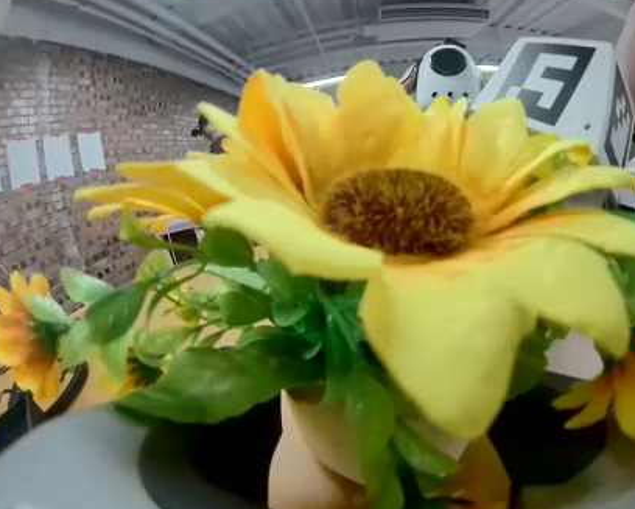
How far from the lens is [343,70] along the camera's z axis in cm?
406.9

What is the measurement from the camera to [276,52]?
108.29 inches

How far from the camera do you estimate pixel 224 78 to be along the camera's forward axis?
3.082 meters

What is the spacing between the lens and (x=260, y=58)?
287.2cm

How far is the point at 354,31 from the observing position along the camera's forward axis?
2.303 m

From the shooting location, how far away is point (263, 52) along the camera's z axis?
274.2cm

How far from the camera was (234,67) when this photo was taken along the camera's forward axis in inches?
106.30

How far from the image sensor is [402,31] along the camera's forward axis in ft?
7.169

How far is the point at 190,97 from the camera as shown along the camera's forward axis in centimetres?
250.4
